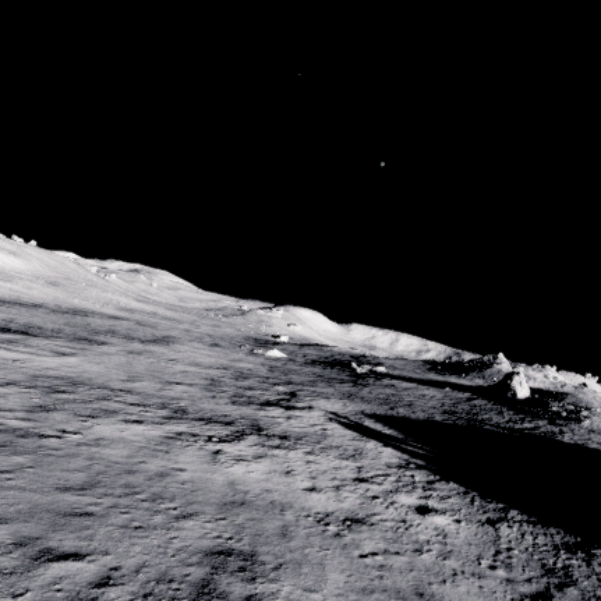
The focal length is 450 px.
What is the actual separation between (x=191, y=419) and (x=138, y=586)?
14383 mm

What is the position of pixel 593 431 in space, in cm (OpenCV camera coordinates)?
(2878, 1301, 4623)

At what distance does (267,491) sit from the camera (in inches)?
668

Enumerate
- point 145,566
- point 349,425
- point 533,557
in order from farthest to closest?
point 349,425
point 533,557
point 145,566

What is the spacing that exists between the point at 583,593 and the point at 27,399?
73.7 ft

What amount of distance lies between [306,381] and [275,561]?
128 feet

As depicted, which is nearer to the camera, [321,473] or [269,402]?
[321,473]

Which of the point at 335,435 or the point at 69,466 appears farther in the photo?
the point at 335,435

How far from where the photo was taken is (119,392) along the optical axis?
25065mm

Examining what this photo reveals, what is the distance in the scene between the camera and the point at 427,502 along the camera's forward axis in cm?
2062

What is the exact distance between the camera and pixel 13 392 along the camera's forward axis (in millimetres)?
19881

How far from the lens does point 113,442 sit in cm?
1739

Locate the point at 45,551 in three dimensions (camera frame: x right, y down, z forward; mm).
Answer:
(-5767, 5665, 9867)

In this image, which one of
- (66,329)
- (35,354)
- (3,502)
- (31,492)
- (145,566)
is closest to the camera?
(145,566)

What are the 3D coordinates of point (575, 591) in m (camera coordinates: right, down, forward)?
(8.90, 9.52, 15.34)

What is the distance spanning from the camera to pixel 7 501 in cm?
1134

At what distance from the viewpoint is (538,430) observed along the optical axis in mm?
42865

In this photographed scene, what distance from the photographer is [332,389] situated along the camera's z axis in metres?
48.8

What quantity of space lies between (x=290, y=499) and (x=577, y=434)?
124ft

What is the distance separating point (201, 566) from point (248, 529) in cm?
277

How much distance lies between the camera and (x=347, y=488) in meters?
19.8

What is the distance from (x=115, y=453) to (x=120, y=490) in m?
2.92

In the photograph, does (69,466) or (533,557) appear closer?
(69,466)
